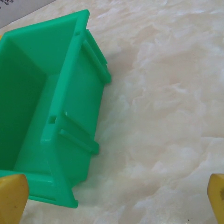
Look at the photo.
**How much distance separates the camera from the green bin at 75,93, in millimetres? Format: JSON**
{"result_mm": 164}

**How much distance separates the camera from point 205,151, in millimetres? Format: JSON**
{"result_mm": 156}

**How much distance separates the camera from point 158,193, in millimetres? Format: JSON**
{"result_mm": 155}

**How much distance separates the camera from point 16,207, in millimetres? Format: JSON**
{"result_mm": 84}

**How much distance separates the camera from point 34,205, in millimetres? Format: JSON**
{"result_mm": 194}

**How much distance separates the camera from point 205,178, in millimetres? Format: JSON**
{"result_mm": 147}

